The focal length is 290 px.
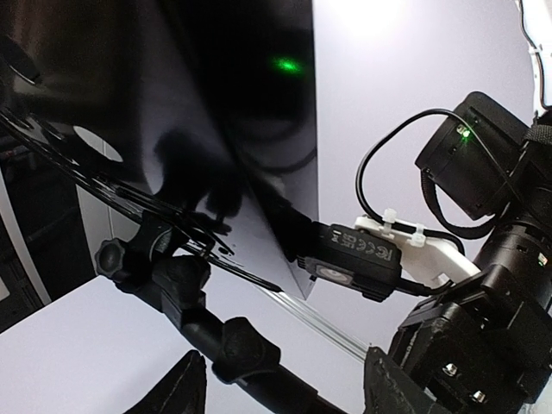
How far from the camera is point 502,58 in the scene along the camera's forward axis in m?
0.32

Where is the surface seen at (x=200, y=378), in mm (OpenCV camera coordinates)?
(-28, 57, 87)

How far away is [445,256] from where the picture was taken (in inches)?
5.02

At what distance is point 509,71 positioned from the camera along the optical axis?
1.064 ft

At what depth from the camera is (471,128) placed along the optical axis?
142mm

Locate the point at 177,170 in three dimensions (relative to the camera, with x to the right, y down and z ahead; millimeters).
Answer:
(-34, -14, 90)

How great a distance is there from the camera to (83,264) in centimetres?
207.3

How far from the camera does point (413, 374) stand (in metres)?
0.10

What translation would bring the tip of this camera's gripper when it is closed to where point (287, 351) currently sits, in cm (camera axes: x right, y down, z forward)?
(1.5, 30.5, 60.3)

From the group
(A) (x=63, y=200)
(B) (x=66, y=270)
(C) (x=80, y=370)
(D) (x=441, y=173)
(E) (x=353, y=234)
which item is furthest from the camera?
(B) (x=66, y=270)

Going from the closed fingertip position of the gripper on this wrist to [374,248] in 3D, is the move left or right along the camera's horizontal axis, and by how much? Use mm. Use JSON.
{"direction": "right", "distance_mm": 44}

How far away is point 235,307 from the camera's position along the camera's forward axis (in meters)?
0.76

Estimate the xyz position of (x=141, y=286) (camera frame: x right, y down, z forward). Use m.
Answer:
(-0.080, 0.042, 0.150)

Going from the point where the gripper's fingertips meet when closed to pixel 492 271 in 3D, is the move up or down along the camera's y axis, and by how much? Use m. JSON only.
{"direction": "up", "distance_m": 0.029}

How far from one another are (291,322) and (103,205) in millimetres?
1697

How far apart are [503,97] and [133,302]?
902 mm

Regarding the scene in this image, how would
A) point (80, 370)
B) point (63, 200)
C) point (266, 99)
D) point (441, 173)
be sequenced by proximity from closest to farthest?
point (266, 99) < point (441, 173) < point (80, 370) < point (63, 200)

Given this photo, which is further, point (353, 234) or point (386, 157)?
point (386, 157)

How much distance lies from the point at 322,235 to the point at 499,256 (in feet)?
0.33

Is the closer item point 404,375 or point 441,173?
point 404,375

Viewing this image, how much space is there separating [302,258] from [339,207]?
0.49 metres

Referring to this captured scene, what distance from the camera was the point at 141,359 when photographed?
1.817 ft

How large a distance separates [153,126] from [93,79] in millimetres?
21

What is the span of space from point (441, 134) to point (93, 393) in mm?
718

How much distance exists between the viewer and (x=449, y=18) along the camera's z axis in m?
0.34

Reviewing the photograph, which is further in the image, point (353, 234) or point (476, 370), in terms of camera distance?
point (353, 234)

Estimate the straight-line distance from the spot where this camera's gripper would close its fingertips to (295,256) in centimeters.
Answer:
5.8
